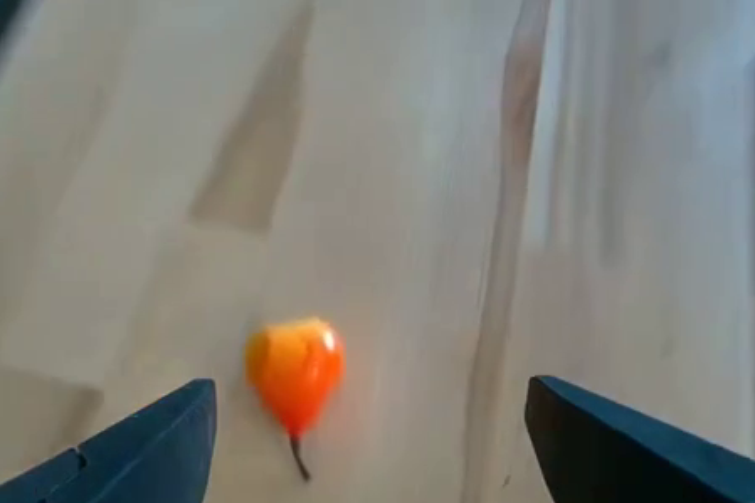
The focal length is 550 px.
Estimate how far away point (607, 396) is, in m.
0.189
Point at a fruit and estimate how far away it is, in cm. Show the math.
Location: (295, 374)
Edge pixels: (270, 411), (345, 366)
Size in pixels = √((345 − 270)² + (411 − 366)²) = 87 px
Real size ≈ 2.8 cm
Distance from the camera = focal length × real size ÷ size in pixels = 550 × 2.8 ÷ 87 = 17.7 cm
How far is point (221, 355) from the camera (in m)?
0.193
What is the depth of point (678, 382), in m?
0.191
